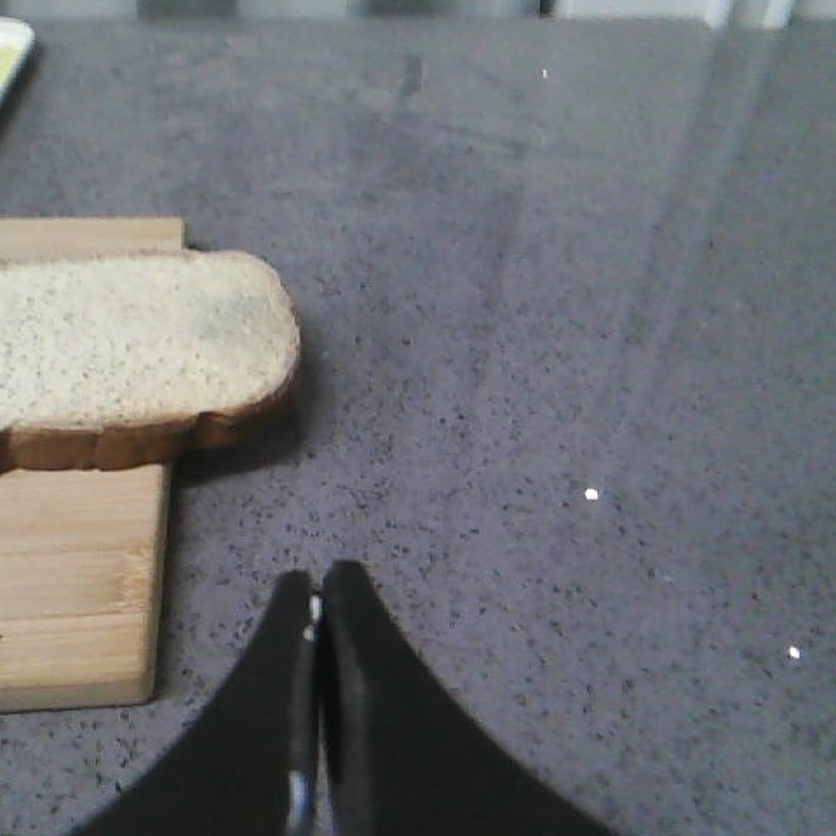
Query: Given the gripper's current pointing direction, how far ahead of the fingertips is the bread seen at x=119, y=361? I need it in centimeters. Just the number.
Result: 18.3
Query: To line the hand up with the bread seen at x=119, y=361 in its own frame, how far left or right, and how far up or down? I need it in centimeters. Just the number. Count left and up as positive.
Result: (7.1, -2.1)
